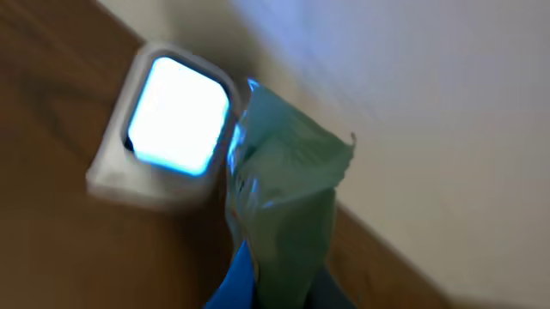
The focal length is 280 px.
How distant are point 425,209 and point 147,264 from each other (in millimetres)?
350

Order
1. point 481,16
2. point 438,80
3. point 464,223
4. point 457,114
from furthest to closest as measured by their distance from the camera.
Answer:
point 464,223 > point 457,114 > point 438,80 > point 481,16

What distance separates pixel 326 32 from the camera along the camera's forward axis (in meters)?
0.21

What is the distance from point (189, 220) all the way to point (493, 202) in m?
0.35

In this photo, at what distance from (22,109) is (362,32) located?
267 mm

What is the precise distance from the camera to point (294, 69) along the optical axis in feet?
0.82

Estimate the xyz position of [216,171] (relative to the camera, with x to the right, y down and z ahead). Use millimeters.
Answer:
(-50, 16, 249)

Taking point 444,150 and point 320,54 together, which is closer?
point 320,54

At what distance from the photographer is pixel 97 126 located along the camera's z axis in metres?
0.25

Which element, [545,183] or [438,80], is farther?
[545,183]

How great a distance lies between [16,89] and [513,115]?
1.317 ft

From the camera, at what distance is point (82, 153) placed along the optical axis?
0.24 meters

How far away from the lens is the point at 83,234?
0.754ft

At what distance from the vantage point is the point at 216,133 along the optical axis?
0.807ft

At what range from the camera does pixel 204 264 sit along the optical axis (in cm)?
29.3

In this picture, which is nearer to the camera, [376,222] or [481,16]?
[481,16]

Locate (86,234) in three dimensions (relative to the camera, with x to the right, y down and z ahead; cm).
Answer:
(-15.5, 6.8, 23.1)

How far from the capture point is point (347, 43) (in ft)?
0.69

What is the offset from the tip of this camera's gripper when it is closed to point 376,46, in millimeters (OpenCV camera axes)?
(77, -114, 110)

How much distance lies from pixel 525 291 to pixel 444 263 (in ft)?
0.46

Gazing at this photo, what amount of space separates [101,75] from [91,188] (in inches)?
4.14

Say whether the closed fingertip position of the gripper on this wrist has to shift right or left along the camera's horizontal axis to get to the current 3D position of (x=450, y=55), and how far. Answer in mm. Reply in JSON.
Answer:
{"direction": "right", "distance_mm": 127}

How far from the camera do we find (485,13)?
0.17 meters

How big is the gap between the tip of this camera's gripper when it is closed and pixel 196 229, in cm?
22.0

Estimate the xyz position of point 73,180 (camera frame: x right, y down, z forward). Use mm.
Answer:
(-167, 23, 231)

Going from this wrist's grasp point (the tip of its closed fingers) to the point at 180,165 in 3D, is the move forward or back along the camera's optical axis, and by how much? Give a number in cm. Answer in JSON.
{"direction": "forward", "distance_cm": 13.3}

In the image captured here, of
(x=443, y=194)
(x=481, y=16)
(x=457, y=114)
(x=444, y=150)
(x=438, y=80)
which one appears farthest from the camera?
(x=443, y=194)
